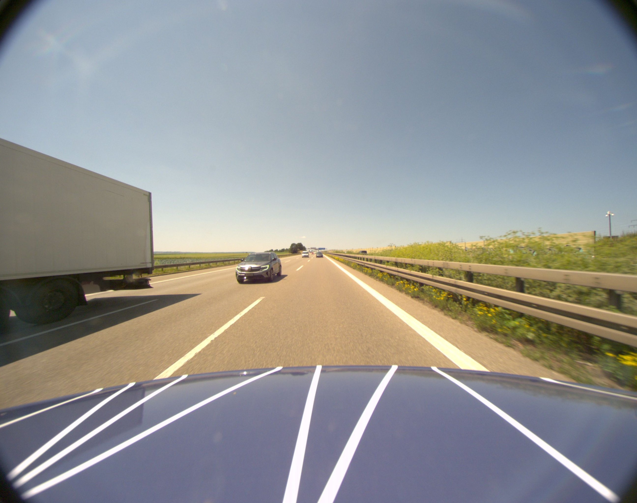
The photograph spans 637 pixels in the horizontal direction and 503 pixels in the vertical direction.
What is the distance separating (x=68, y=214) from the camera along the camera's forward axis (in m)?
5.74

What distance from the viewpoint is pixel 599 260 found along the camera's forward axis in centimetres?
413

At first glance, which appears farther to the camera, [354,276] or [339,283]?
[354,276]

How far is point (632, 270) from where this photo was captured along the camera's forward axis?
3.74m

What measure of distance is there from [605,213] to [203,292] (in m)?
58.8

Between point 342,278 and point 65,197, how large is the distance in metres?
11.2

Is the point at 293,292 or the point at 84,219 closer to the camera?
the point at 84,219

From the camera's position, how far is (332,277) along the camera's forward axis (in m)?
13.6

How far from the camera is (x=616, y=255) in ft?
13.3

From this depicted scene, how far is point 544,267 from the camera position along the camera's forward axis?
14.1ft

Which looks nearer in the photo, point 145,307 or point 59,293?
point 59,293

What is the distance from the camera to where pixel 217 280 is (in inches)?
560

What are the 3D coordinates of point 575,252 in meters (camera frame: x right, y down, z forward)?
(4.67, -0.02, 4.09)

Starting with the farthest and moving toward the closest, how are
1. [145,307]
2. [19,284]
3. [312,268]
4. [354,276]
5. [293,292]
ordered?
[312,268], [354,276], [293,292], [145,307], [19,284]

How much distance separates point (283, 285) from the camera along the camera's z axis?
11.2m

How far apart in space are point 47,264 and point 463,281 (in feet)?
39.5

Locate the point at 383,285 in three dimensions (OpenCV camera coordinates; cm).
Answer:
(288, 142, 1011)

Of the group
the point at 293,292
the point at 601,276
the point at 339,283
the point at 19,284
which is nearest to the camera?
the point at 601,276

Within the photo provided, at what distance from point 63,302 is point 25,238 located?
175 centimetres

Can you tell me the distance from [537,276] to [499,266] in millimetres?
920

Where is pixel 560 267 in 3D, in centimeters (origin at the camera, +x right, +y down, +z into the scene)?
(429, 24, 398)

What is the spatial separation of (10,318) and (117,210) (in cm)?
369

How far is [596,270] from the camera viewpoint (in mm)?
3852
